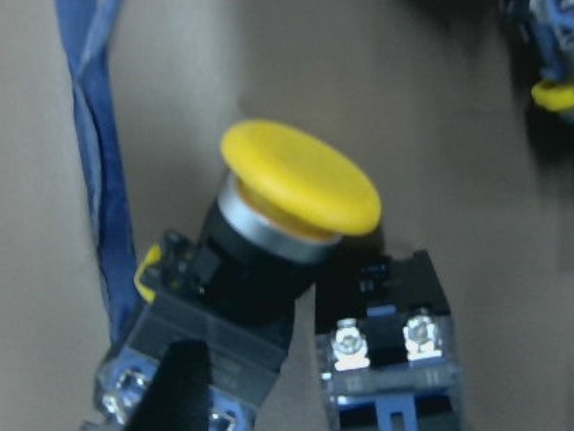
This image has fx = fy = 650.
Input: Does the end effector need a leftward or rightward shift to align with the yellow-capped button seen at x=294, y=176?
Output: left
